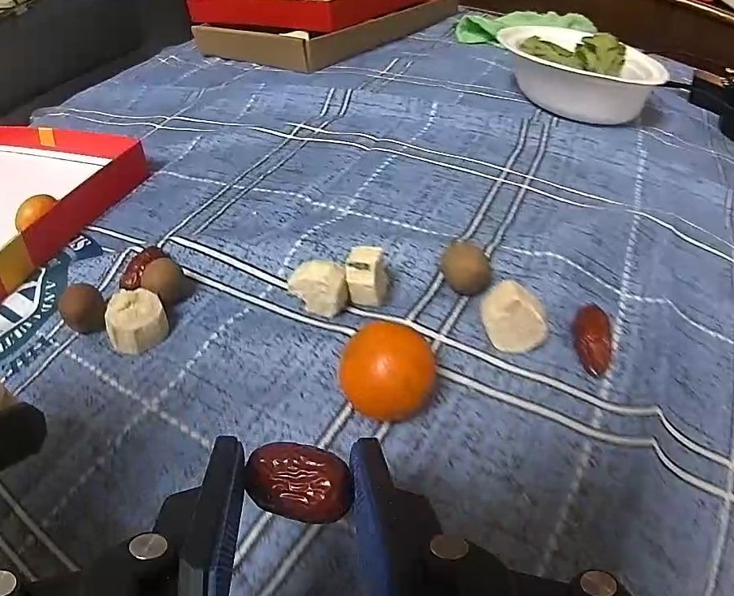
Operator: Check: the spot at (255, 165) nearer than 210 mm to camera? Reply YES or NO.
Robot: NO.
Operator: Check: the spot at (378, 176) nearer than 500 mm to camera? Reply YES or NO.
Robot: YES.
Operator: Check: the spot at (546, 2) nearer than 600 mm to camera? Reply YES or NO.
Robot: NO.
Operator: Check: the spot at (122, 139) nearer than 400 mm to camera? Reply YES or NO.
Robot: YES.
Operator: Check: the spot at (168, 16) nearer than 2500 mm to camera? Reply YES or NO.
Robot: YES.
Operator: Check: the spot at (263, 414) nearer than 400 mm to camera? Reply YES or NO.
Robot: YES.
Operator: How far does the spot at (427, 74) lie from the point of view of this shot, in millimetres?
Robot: Approximately 441 mm.
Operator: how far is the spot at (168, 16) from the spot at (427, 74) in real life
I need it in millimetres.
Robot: Approximately 1106 mm.
